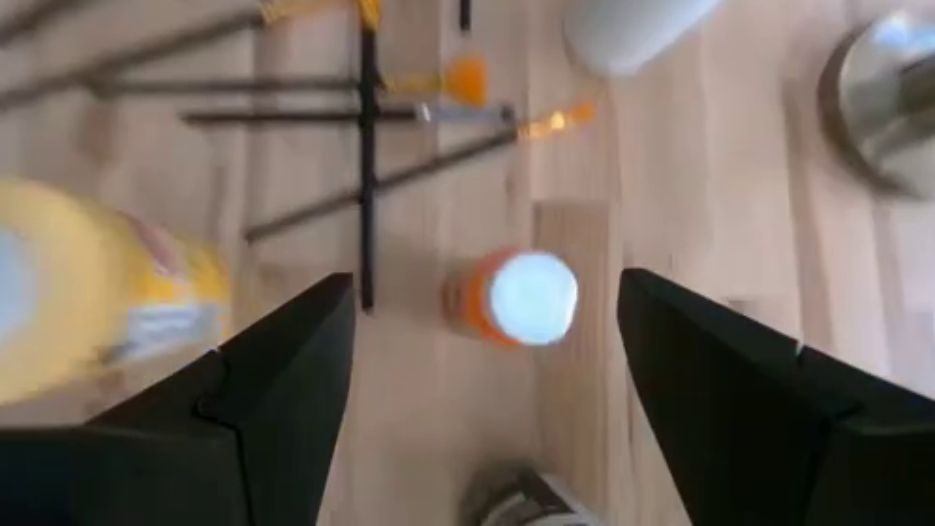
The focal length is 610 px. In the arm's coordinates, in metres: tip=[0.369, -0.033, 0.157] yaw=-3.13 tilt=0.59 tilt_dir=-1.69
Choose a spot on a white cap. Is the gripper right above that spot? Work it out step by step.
White cap: at (534, 284)
Where the gripper would land: (431, 315)
Offset right in the image ≈ 0.023 m
Offset up in the image ≈ 0.007 m
Image right, in the arm's axes = (cos(yaw), sin(yaw)) = (cos(-3.13), sin(-3.13)) = (-1.000, -0.012)
Image up, in the arm's axes = (-sin(yaw), cos(yaw)) = (0.012, -1.000)
Move = offset right · image right + offset up · image up = 0.023 · (-1.000, -0.012) + 0.007 · (0.012, -1.000) = (-0.023, -0.007) m
New position = tip + move = (0.369, -0.033) + (-0.023, -0.007) = (0.346, -0.040) m
Distance to move = √((-0.023)² + (-0.007)²) = 0.024 m
Lined up (within 0.02 m)? 0.024 ≥ 0.02, so no
